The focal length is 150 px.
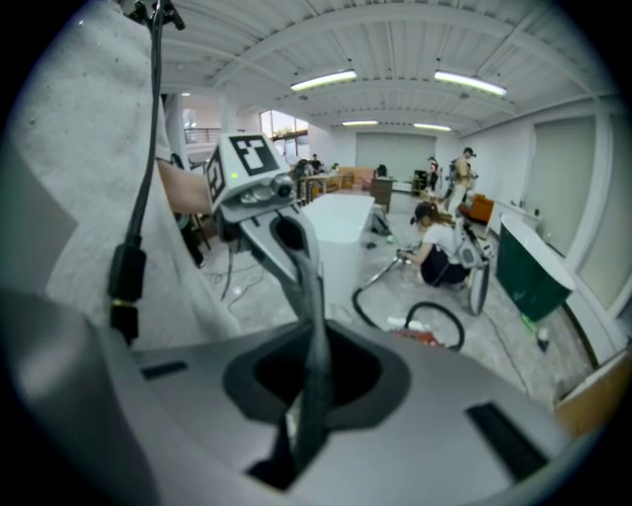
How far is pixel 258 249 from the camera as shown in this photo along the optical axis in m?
0.157

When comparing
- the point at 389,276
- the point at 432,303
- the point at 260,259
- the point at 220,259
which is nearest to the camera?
the point at 260,259

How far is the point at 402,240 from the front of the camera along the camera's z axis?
2.074 m

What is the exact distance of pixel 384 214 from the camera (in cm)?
220.1

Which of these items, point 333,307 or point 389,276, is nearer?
point 333,307

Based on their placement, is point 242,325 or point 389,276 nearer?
point 242,325

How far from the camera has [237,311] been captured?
1.102 meters

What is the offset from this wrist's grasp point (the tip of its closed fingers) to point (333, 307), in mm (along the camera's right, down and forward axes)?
(115, 393, 978)

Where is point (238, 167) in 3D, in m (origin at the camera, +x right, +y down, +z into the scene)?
(-0.083, -0.084, 0.132)

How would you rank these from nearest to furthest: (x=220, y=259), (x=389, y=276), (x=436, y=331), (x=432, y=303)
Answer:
1. (x=436, y=331)
2. (x=432, y=303)
3. (x=389, y=276)
4. (x=220, y=259)

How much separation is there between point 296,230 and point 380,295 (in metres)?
1.233

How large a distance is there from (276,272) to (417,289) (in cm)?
148.2

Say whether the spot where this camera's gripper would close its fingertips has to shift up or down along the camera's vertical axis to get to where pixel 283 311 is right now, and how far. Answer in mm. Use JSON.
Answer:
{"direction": "down", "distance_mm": 449}

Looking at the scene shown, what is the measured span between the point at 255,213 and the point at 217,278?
5.696 ft

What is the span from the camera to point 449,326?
2.745 feet

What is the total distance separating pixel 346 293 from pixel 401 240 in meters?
1.483

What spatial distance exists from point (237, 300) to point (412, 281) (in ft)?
5.487

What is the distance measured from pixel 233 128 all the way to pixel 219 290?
10.263 feet

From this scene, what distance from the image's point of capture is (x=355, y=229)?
1026mm

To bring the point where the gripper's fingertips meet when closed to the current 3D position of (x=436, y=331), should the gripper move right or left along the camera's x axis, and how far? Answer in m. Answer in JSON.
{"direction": "right", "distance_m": 0.861}

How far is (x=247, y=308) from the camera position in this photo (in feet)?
3.714

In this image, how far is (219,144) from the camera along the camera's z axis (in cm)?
12.2

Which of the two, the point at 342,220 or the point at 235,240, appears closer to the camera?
the point at 235,240

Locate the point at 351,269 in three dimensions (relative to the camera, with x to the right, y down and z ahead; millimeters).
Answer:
(222, 139, 1012)

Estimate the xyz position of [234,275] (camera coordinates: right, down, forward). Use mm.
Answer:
(-946, 292, 1524)

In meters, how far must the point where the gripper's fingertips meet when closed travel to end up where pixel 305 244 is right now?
0.104

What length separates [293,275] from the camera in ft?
0.516
